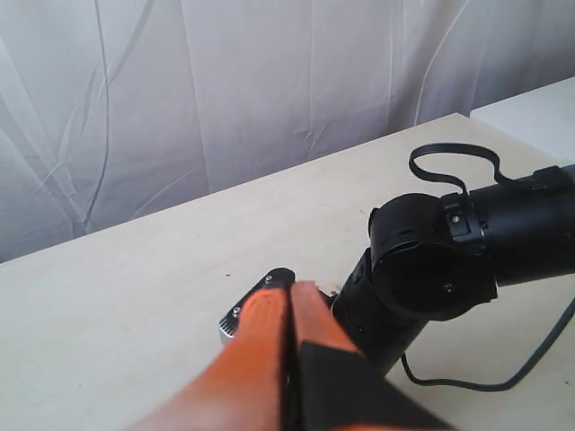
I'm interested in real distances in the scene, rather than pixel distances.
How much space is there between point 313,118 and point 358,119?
13.8cm

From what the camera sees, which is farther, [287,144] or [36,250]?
[287,144]

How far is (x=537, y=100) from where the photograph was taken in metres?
1.124

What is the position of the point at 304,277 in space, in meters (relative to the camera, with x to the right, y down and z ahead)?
(0.026, 0.119, 0.638)

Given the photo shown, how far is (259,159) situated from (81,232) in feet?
1.272

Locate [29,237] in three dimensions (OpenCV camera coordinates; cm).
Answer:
(-47.3, 7.7, 82.3)

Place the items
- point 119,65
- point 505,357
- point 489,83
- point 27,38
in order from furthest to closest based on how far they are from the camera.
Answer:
point 489,83 > point 119,65 > point 27,38 > point 505,357

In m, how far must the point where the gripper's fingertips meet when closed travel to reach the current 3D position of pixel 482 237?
0.199

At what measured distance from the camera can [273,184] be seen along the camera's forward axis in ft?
2.721

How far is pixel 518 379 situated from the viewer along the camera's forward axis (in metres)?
0.512

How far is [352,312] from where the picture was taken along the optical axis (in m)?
0.337

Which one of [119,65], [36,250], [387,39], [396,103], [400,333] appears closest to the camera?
[400,333]

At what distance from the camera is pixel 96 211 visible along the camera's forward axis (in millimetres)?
857

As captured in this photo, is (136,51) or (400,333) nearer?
(400,333)

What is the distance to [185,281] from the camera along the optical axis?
631mm

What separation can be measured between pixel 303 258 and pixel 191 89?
377 mm

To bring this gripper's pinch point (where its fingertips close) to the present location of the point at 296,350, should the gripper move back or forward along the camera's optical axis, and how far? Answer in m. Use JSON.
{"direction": "back", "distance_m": 0.025}

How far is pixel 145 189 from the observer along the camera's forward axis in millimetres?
882

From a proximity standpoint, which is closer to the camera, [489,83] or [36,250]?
[36,250]

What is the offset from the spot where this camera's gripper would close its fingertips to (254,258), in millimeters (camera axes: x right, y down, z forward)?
(-49, 63, 550)

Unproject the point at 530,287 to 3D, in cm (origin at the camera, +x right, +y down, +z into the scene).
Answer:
(34.4, 13.0, 62.8)

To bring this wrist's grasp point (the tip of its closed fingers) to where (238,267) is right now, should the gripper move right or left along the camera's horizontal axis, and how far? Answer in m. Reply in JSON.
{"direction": "left", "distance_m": 0.072}

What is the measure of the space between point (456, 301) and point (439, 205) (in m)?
0.065

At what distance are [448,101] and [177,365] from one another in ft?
3.249

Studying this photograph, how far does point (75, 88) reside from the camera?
28.10 inches

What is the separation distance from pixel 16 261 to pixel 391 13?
838 mm

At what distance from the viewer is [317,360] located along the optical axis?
79 millimetres
